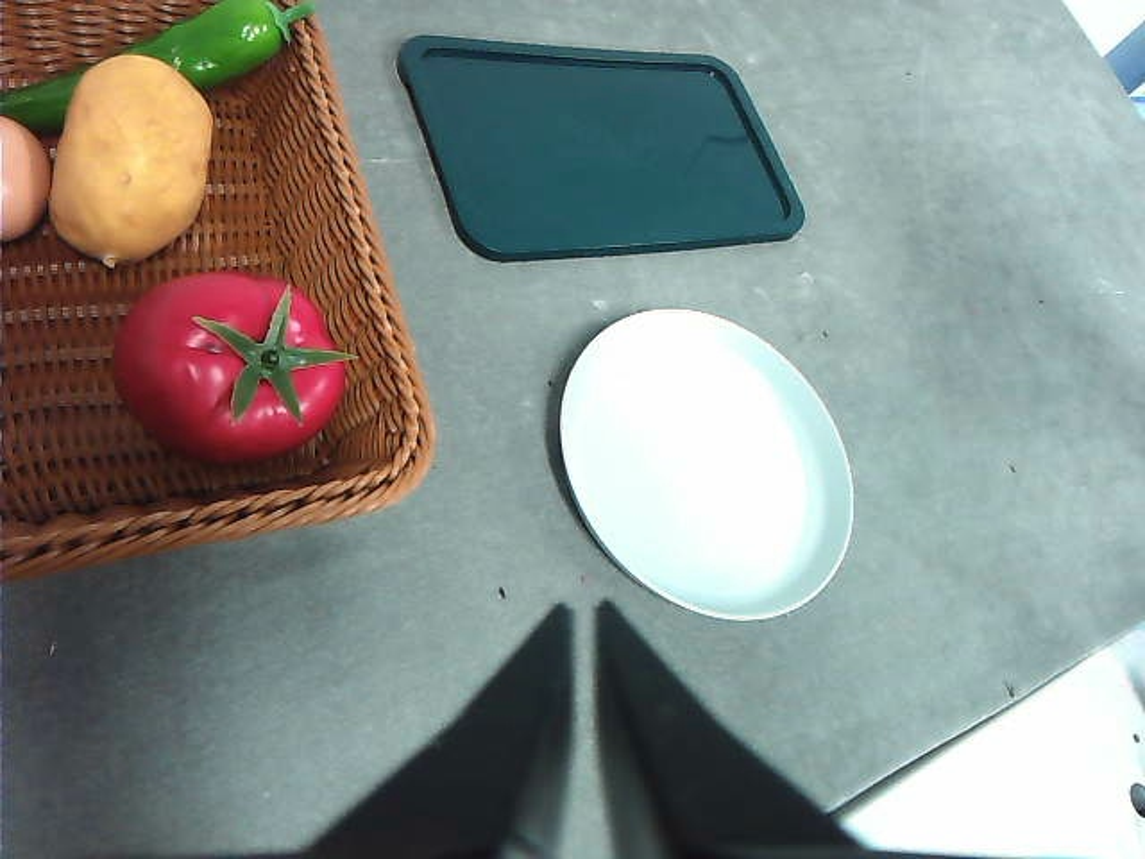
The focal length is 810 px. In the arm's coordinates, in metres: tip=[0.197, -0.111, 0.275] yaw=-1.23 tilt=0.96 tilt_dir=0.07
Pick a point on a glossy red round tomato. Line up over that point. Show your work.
Glossy red round tomato: pixel (229, 365)
Going straight down, the gripper lands at: (362, 821)
Offset right in the picture ≈ -0.080 m
Offset up in the picture ≈ 0.142 m
Picture right, in the arm's axes = (cos(yaw), sin(yaw)) = (cos(-1.23), sin(-1.23)) = (0.334, -0.942)
Picture up, in the arm's axes = (-sin(yaw), cos(yaw)) = (0.942, 0.334)
Move = offset right · picture right + offset up · picture up = -0.080 · (0.334, -0.942) + 0.142 · (0.942, 0.334) = (0.107, 0.123) m
Target = tip + move = (0.197, -0.111) + (0.107, 0.123) = (0.304, 0.012) m
Length of the move = √(0.107² + 0.123²) = 0.163 m
Lined up to begin with (within 0.02 m)? 0.163 ≥ 0.02, so no
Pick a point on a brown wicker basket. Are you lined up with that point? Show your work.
Brown wicker basket: pixel (365, 297)
Going straight down, the gripper lands at: (362, 821)
Offset right in the picture ≈ -0.036 m
Offset up in the picture ≈ 0.203 m
Picture right, in the arm's axes = (cos(yaw), sin(yaw)) = (cos(-1.23), sin(-1.23)) = (0.334, -0.942)
Picture up, in the arm's axes = (-sin(yaw), cos(yaw)) = (0.942, 0.334)
Move = offset right · picture right + offset up · picture up = -0.036 · (0.334, -0.942) + 0.203 · (0.942, 0.334) = (0.179, 0.102) m
Target = tip + move = (0.197, -0.111) + (0.179, 0.102) = (0.376, -0.009) m
Length of the move = √(0.179² + 0.102²) = 0.206 m
Lined up (within 0.02 m)? 0.206 ≥ 0.02, so no
